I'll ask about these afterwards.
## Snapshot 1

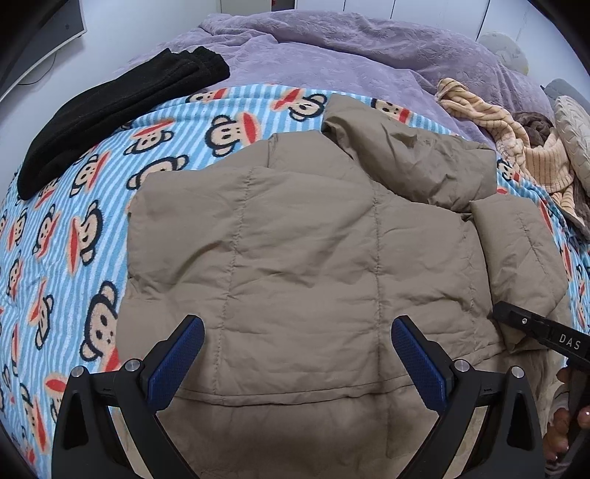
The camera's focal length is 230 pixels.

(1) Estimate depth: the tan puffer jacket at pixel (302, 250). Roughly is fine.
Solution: 15 centimetres
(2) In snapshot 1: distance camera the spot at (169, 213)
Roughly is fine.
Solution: 15 centimetres
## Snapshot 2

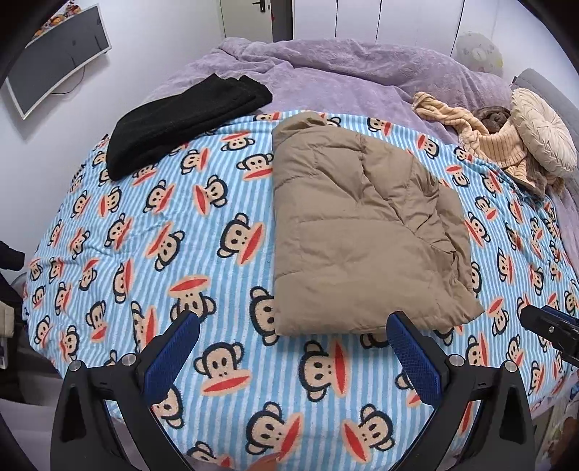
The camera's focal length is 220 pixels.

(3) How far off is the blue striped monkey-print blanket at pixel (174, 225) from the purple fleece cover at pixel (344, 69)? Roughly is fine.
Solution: 87 centimetres
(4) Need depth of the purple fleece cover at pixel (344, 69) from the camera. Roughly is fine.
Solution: 68 centimetres
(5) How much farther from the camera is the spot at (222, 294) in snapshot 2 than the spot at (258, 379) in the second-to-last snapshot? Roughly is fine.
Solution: 19 centimetres
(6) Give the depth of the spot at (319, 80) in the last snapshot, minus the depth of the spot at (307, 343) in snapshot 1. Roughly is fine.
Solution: 51 centimetres
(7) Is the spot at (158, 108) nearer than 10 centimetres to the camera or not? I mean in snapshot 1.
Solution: nope
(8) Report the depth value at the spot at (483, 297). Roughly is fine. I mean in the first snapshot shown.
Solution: 15 centimetres
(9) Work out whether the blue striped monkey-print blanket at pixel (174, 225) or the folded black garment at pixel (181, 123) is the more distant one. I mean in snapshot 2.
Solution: the folded black garment
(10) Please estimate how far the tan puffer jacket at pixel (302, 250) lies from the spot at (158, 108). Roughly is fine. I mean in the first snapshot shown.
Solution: 35 centimetres
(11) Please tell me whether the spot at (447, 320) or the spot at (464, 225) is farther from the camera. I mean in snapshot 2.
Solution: the spot at (464, 225)
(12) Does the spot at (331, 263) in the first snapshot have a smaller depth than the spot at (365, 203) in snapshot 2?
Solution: yep
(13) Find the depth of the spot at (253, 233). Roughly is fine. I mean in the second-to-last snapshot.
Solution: 15 centimetres
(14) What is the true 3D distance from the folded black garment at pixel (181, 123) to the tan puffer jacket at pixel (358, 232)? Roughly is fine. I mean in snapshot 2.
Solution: 48 centimetres
